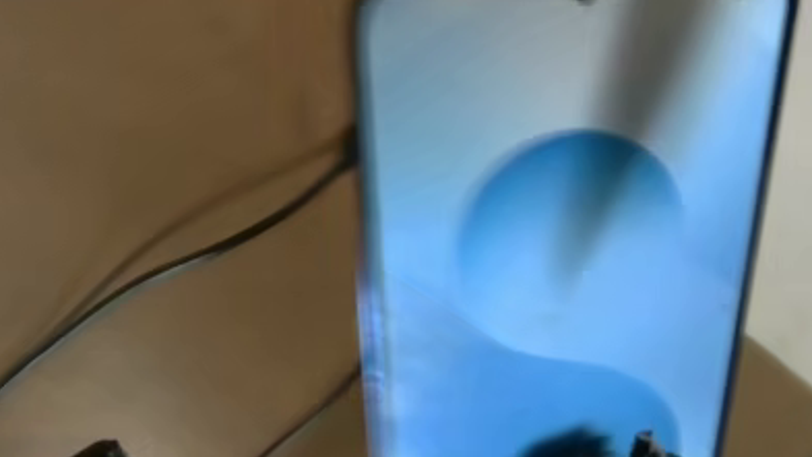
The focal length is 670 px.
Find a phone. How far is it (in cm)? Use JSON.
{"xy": [571, 83], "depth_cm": 10.9}
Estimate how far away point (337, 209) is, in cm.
34.1
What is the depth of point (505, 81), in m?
0.108
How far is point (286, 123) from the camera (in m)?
0.280
